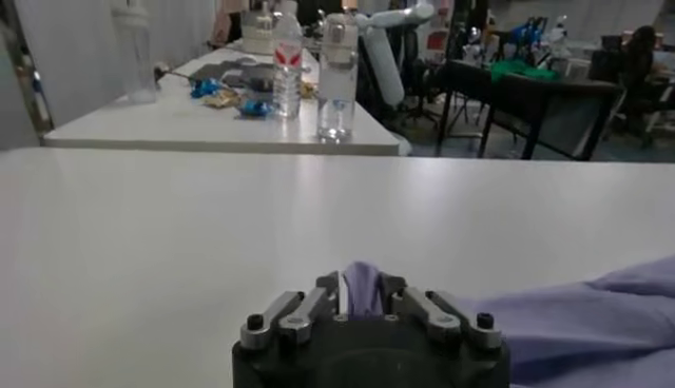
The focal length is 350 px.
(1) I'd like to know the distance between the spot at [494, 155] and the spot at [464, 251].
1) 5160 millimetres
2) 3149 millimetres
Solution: 2
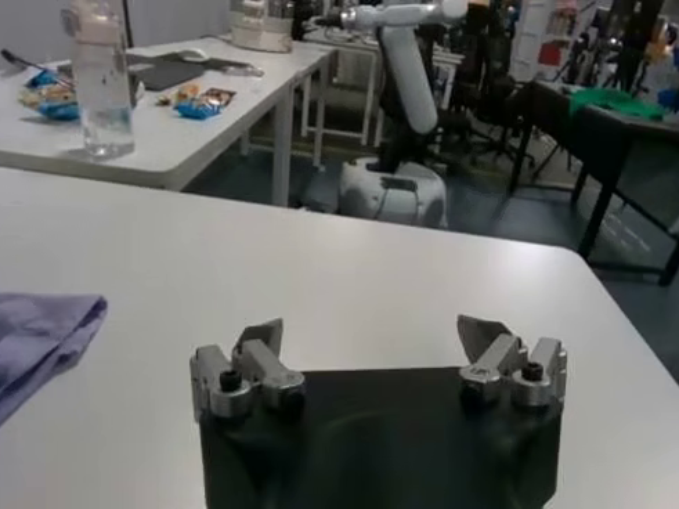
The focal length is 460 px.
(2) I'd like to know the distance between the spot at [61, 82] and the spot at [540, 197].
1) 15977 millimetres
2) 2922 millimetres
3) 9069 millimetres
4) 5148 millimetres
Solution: 2
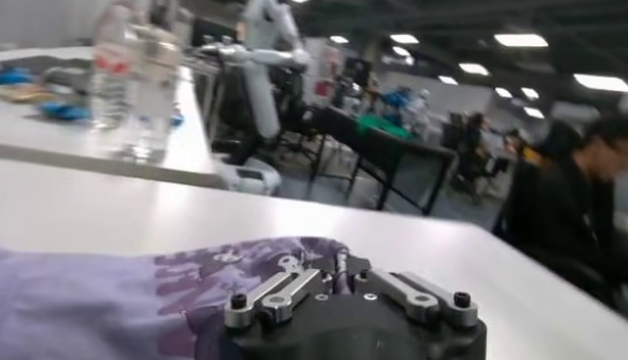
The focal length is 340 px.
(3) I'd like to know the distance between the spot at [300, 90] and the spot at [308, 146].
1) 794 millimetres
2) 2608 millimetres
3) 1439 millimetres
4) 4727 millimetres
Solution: 1
